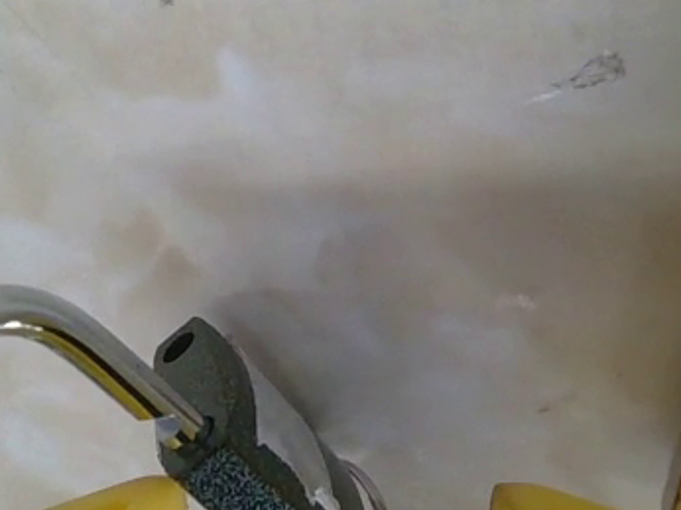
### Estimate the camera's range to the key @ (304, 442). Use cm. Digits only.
10.6

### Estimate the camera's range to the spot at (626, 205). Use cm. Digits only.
9.0

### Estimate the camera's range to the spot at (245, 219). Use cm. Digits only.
10.8

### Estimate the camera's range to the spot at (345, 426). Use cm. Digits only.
11.8

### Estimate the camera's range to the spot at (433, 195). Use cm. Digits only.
9.7

